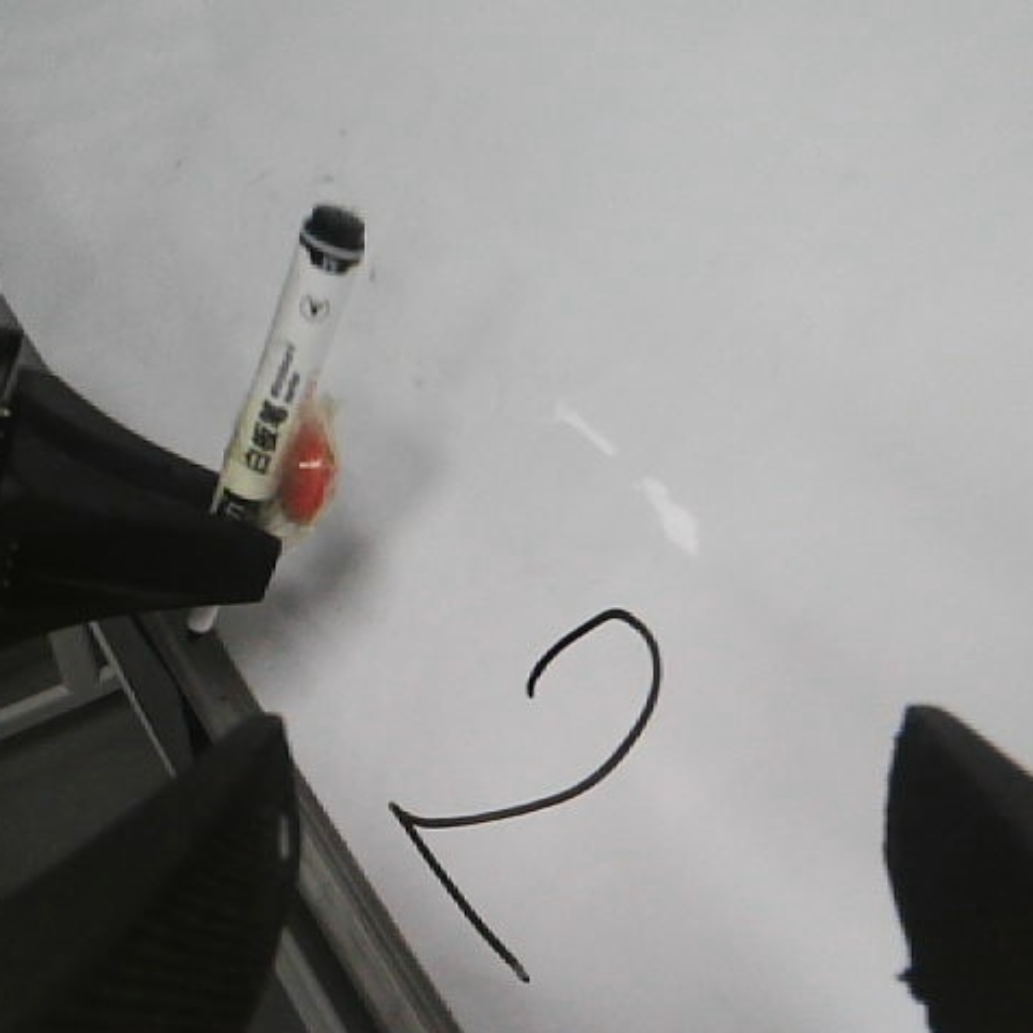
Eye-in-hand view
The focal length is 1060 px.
Question: What would a ruler say the marker is, lengthwise? Answer in a sentence.
Answer: The estimated length of the marker is 8.4 cm.

Question: how wide would u say the marker is
Answer in a sentence.
Answer: The marker has a width of 1.3 cm.

Question: Work out whether the marker or the whiteboard is the more distant one. Answer in a sentence.
Answer: Measured from the camera, the farther of the marker and the whiteboard is the whiteboard.

Question: Not the pixel distance, the real one: how far is the marker at pixel (326, 259) from the whiteboard at pixel (827, 337)? Answer in a sentence.
Answer: A straight line from the marker at pixel (326, 259) to the whiteboard at pixel (827, 337) would be 13.0 cm long.

